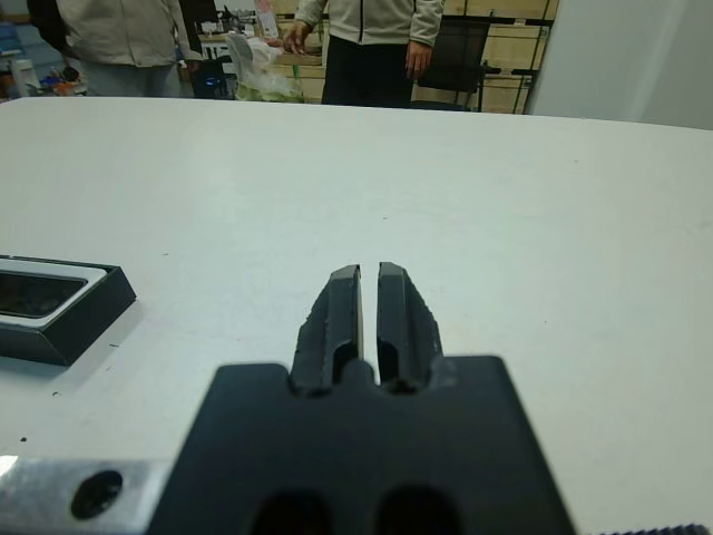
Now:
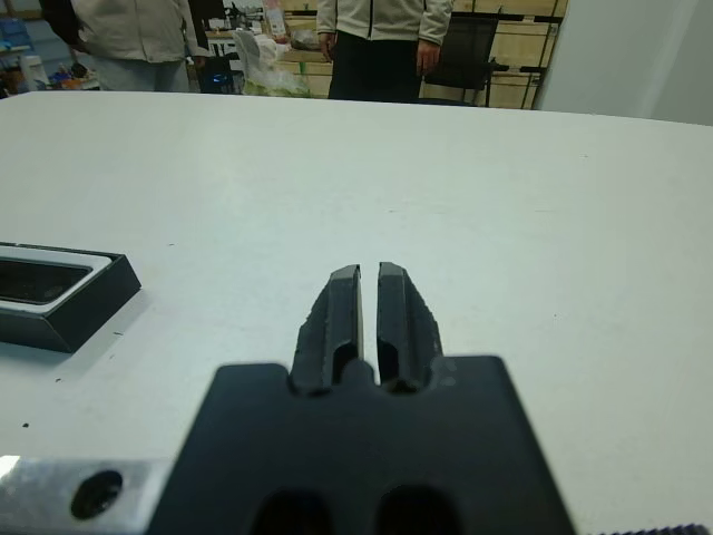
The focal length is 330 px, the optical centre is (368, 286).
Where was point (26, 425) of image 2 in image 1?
[24, 439]
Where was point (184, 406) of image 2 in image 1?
[181, 418]
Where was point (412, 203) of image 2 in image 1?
[406, 209]
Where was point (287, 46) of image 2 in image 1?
[280, 49]
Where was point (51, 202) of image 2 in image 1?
[45, 211]
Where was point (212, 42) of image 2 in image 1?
[205, 46]
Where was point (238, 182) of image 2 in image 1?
[233, 189]
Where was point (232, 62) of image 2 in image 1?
[225, 65]
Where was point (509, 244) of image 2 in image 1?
[501, 250]
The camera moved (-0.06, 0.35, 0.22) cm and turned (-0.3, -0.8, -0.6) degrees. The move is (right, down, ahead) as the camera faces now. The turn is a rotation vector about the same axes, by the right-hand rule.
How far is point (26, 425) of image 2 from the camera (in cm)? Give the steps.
In image 1: (24, 439)
Lens distortion: too large to triangulate
Estimated depth ≈ 11.5 cm
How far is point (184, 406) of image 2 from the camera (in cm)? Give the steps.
In image 1: (181, 418)
Lens distortion: small
Without the rotation = (181, 418) rotated by (0.3, 0.8, 0.6) degrees = (186, 413)
Parallax in y = 413 - 406 = 7 px, too small to triangulate
Estimated depth ≈ 12.3 cm
